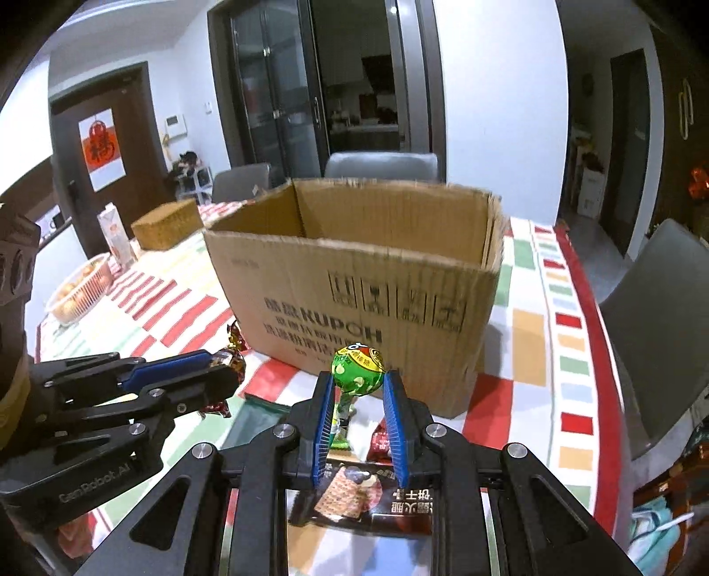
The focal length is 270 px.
Prompt: How far away from the viewer does the candy at x=237, y=361 sit?
Response: 14.0 cm

Prompt: In terms of distance from the camera, does the point at x=160, y=201 exceed the green lollipop at x=358, y=370?
Response: yep

Prompt: i need the depth for the dark cracker packet at x=354, y=496
Response: 16.1 cm

Prompt: Who is nearer to the camera, the wicker basket at x=166, y=228 or the open cardboard box at x=354, y=283?
Response: the open cardboard box

